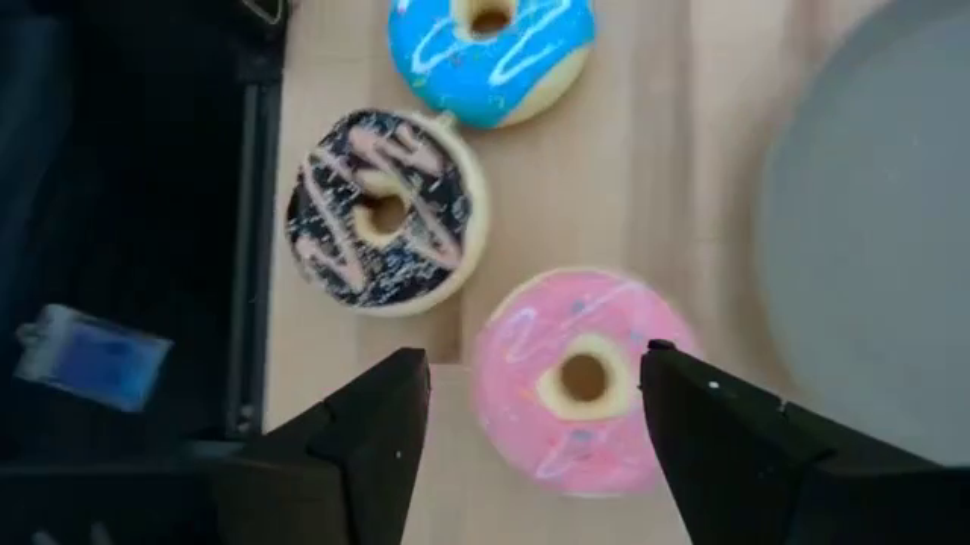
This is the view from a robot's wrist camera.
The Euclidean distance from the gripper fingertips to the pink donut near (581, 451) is 0.073 m.
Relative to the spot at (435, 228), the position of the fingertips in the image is lower.
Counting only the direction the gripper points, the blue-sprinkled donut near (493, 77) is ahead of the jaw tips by 0.100 m.
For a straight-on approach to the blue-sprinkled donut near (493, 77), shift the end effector 0.008 m left and 0.060 m up.
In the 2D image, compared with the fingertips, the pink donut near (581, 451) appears lower.
